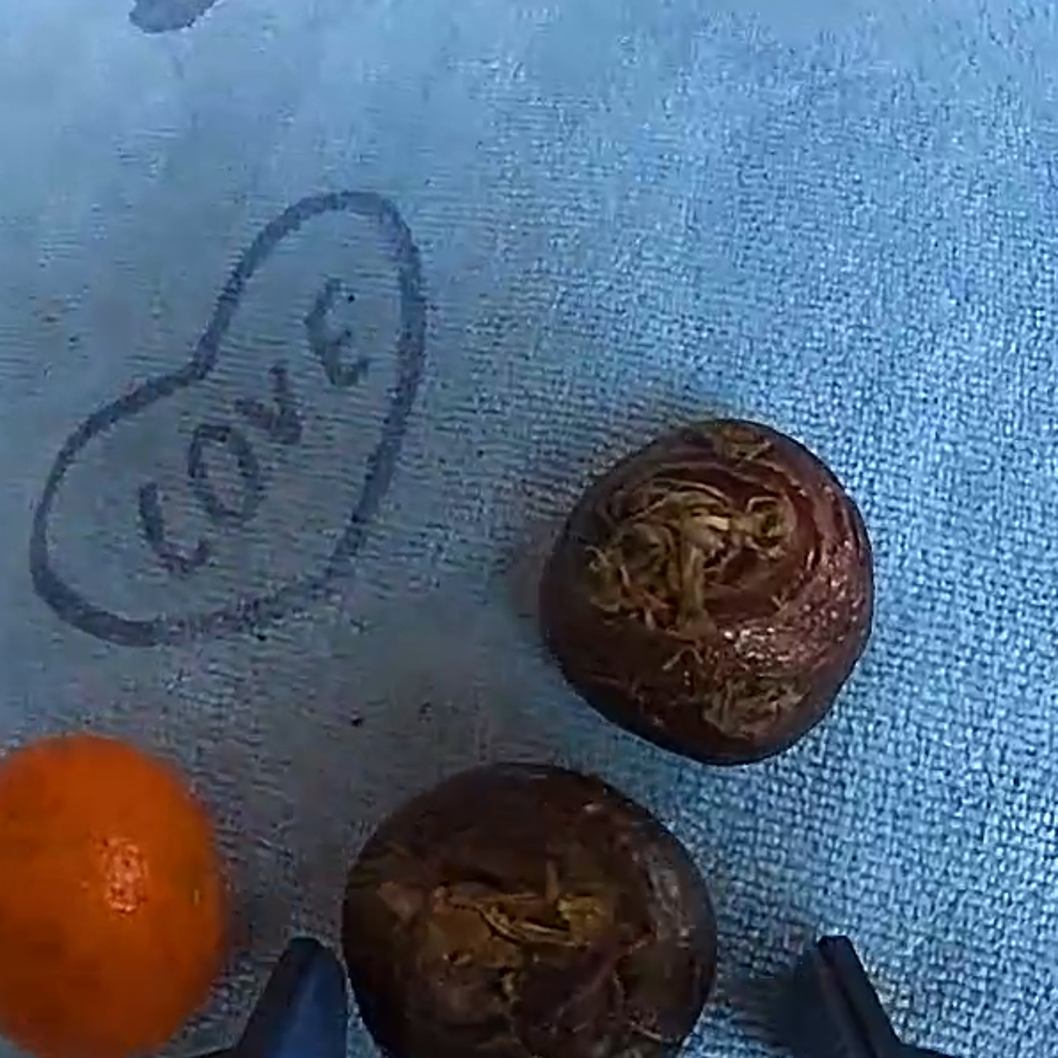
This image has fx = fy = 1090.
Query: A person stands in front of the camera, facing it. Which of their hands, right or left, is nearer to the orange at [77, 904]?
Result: right
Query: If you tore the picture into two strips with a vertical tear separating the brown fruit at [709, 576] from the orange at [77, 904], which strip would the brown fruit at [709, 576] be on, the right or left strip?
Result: right
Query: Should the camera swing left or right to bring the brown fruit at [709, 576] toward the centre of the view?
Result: right
